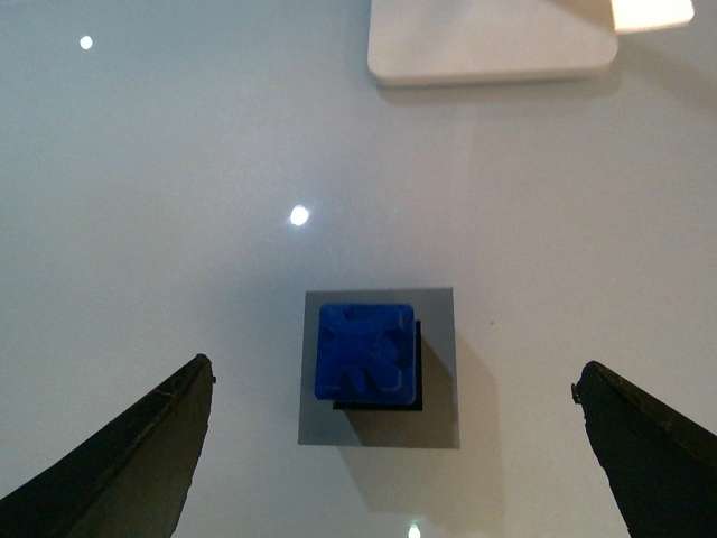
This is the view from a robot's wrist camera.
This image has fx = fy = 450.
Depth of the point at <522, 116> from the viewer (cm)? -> Depth: 37.5 centimeters.
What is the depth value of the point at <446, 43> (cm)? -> Roughly 38.4 centimeters from the viewpoint.
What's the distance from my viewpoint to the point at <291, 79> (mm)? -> 421 millimeters from the camera.
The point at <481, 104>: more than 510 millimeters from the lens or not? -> no
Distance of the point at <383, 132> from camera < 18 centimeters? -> no
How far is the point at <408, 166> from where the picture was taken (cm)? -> Its depth is about 37.3 centimeters.
